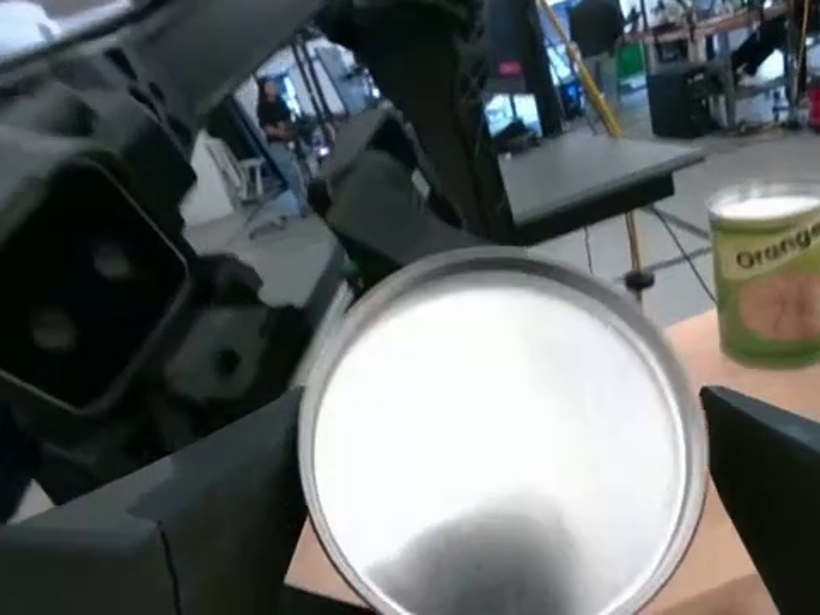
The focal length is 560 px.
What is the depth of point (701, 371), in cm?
35.3
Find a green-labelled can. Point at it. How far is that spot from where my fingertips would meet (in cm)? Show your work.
Where the fingertips would meet: at (520, 407), depth ~ 10.9 cm
Green-labelled can: at (773, 219), depth ~ 29.3 cm
Forward = object depth - fingertip depth = 29.3 - 10.9 = 18.4 cm
Right of the fingertips ~ 15.2 cm
Down from the fingertips ~ -6.8 cm
Straight-line distance = sqrt(forward**2 + right**2 + down**2) = sqrt(18.4**2 + 15.2**2 + (-6.8)**2) = 24.8 cm
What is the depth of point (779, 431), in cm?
8.5
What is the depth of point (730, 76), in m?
4.462
